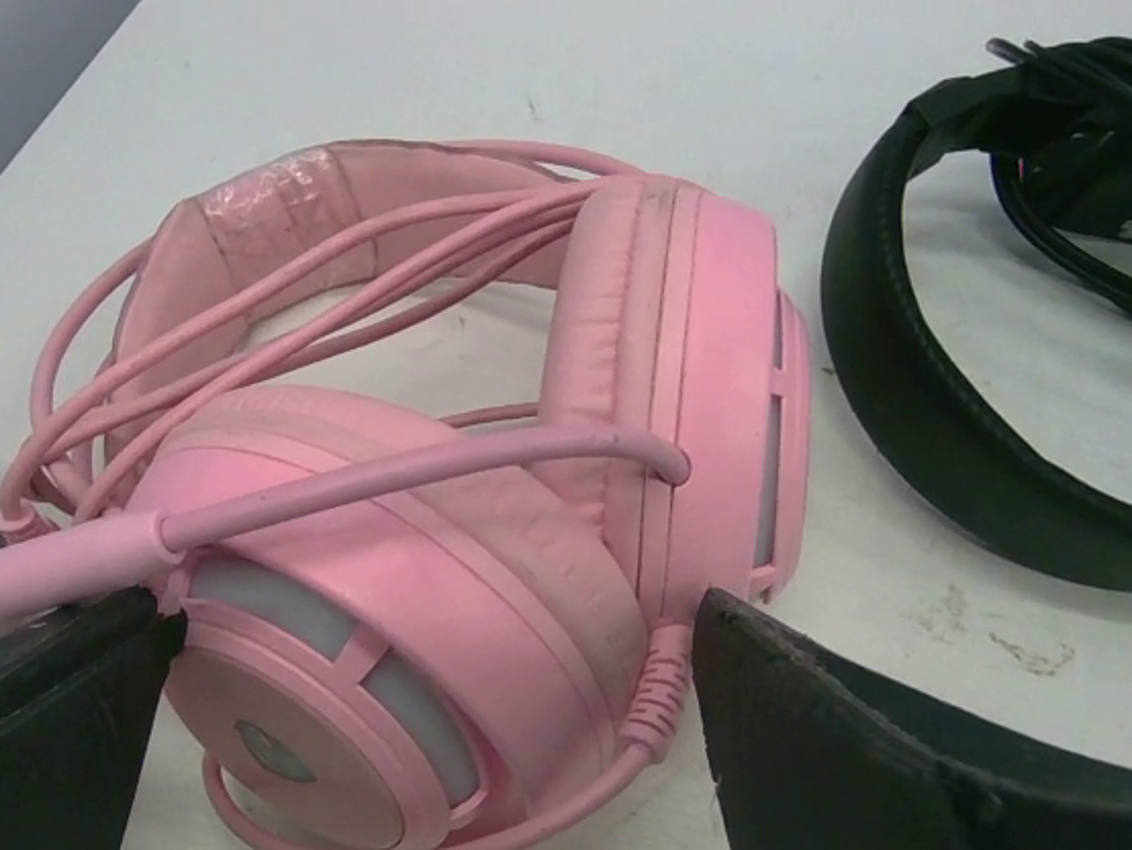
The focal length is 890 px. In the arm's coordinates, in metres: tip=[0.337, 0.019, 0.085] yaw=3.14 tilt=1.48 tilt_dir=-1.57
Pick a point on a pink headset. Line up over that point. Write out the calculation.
Pink headset: at (434, 581)
Spot straight below the gripper: (420, 601)
Offset right in the image ~ 0.004 m
Offset up in the image ~ -0.012 m (measured parallel to the ground, though from here the point appears above the landing spot)
Image right, in the arm's axes = (cos(yaw), sin(yaw)) = (cos(3.14), sin(3.14)) = (-1.000, 0.002)
Image up, in the arm's axes = (-sin(yaw), cos(yaw)) = (-0.002, -1.000)
Move = offset right * image right + offset up * image up = 0.004 * (-1.000, 0.002) + (-0.012) * (-0.002, -1.000) = (-0.004, 0.012) m
New position = tip + move = (0.337, 0.019) + (-0.004, 0.012) = (0.333, 0.031) m
Distance to move = sqrt((-0.004)**2 + 0.012**2) = 0.013 m
Already lined up (within 0.02 m)? 0.013 < 0.02, so yes
